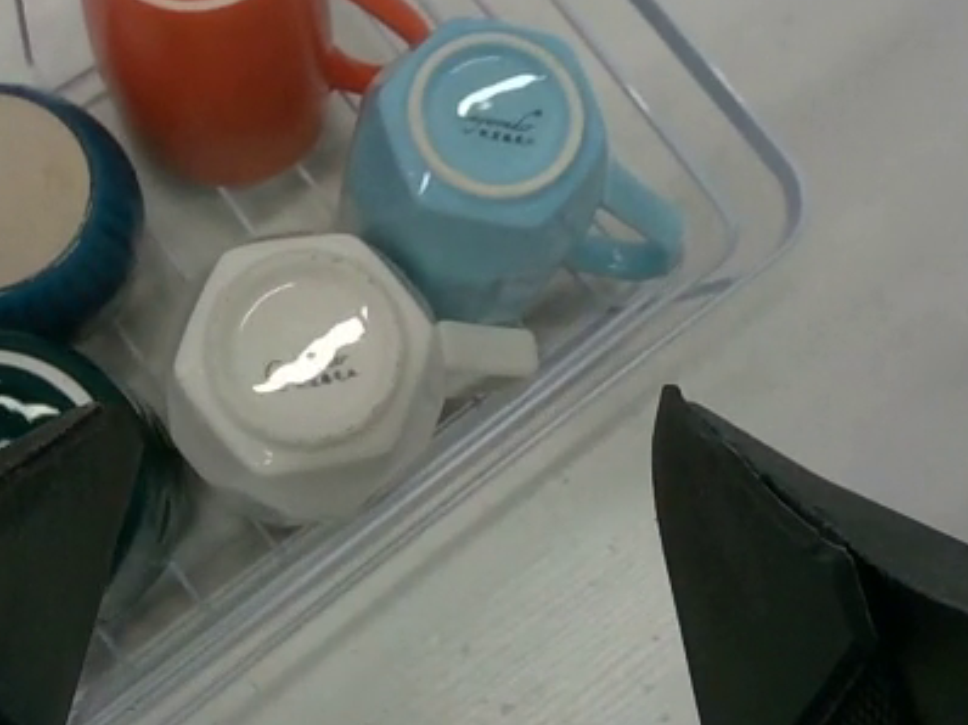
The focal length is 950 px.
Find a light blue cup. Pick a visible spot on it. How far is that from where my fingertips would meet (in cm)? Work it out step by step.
Where the fingertips would meet: at (381, 476), depth: about 14.8 cm
Light blue cup: at (480, 176), depth: about 24.4 cm
Ahead = object depth - fingertip depth = 24.4 - 14.8 = 9.6 cm
Right of the fingertips: about 2.0 cm
Down from the fingertips: about -6.1 cm
Total distance = sqrt(ahead^2 + right^2 + down^2) = sqrt(9.6^2 + 2.0^2 + (-6.1)^2) = 11.5 cm
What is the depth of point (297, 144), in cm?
34.0
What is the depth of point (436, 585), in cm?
34.7
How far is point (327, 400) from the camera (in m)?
0.22
